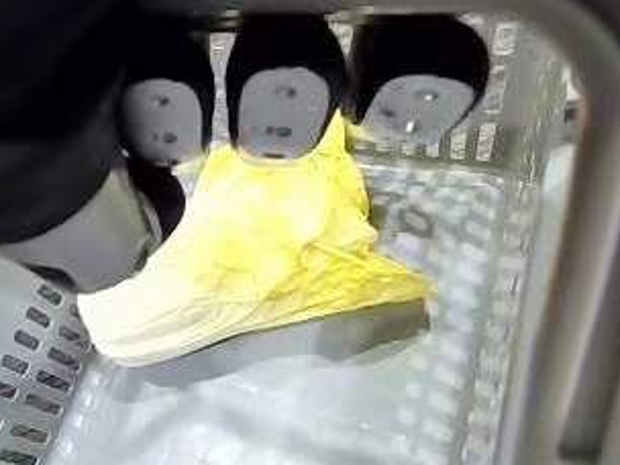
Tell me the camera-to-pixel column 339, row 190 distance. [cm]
35.2
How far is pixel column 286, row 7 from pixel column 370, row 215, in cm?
30.5
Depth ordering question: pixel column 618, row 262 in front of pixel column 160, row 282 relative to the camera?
Yes.
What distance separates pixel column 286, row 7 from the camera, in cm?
6.7
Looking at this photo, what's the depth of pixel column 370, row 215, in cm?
36.9
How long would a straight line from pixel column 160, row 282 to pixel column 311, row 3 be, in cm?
29.1
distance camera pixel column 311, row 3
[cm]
6.5
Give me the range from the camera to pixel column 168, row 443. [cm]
33.0
